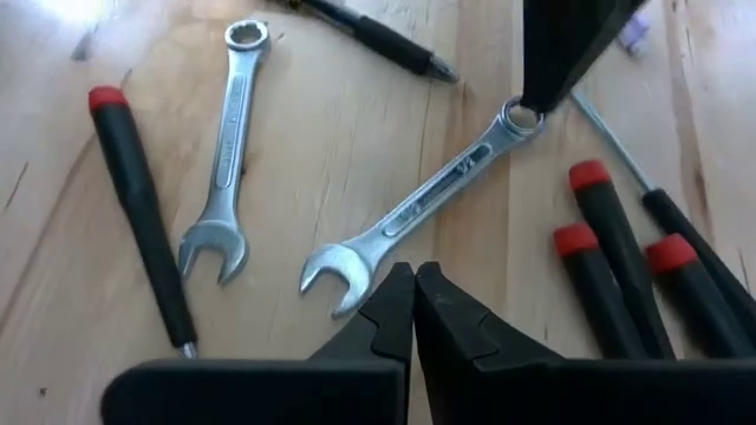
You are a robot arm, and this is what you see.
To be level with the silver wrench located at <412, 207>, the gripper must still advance 49mm.
